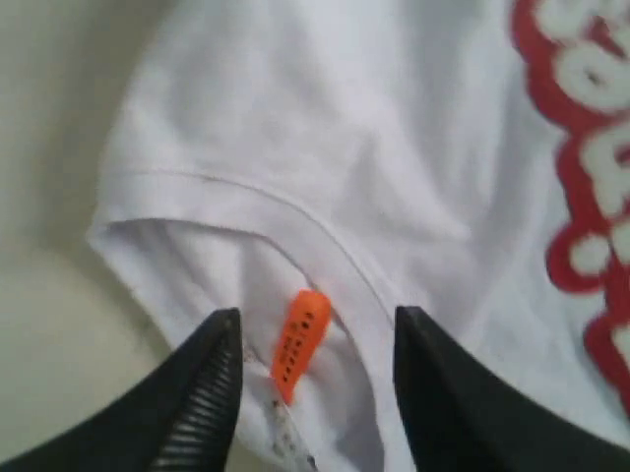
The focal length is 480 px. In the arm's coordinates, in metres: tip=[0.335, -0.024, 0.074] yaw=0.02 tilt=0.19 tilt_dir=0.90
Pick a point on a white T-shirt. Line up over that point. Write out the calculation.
White T-shirt: pixel (381, 154)
Going straight down, the gripper lands at: (293, 254)
Error right in the picture ≈ 0.037 m
Error up in the picture ≈ 0.038 m
Picture right, in the arm's axes = (cos(yaw), sin(yaw)) = (cos(0.02), sin(0.02)) = (1.000, 0.020)
Picture up, in the arm's axes = (-sin(yaw), cos(yaw)) = (-0.020, 1.000)
Move = error right * picture right + error up * picture up = 0.037 * (1.000, 0.020) + 0.038 * (-0.020, 1.000) = (0.036, 0.039) m
Goal = tip + move = (0.335, -0.024) + (0.036, 0.039) = (0.371, 0.015) m
Distance to move = sqrt(0.036^2 + 0.039^2) = 0.053 m
Lined up before the move (within 0.02 m)? 0.053 >= 0.02, so no
